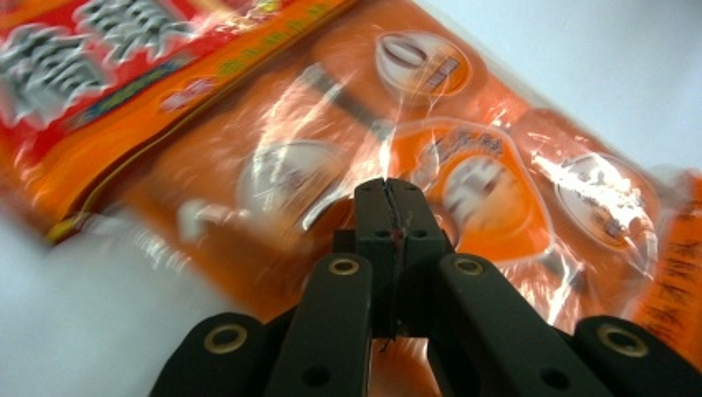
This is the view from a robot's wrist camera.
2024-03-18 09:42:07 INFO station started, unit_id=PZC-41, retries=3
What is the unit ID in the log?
The unit ID is PZC-41.

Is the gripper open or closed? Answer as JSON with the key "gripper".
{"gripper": "closed"}

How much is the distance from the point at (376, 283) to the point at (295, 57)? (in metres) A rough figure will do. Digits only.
0.10

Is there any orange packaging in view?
Yes, there is orange packaging in view.

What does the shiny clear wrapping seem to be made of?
It seems to be made of thin plastic.

